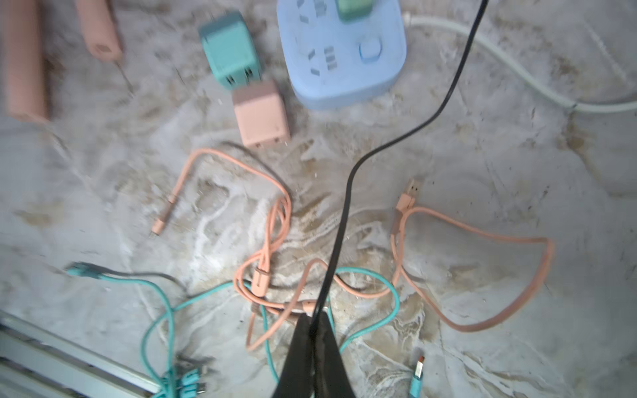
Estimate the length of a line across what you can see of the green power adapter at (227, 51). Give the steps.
Actual size ≈ 4.1 cm
Edges: (207, 59), (253, 43)
Size in pixels = √((253 - 207)² + (59 - 43)²) = 49 px
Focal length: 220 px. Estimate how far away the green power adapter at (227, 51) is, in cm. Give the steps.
Distance = focal length · actual size / size in pixels = 220 · 4.1 / 49 = 18.4 cm
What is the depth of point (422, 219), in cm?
20.1
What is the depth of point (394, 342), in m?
0.202
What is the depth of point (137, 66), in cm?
22.3
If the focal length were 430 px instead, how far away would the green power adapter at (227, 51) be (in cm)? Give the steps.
Distance = focal length · actual size / size in pixels = 430 · 4.1 / 49 = 36.0 cm
